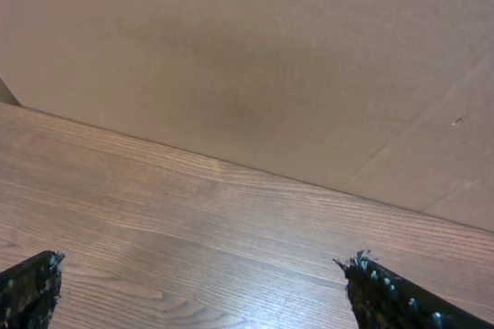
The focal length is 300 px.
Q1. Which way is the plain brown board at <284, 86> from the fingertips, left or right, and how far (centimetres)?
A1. Around 9.6 cm right.

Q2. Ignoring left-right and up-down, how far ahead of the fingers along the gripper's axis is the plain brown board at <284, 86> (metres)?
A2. It's 0.315 m.

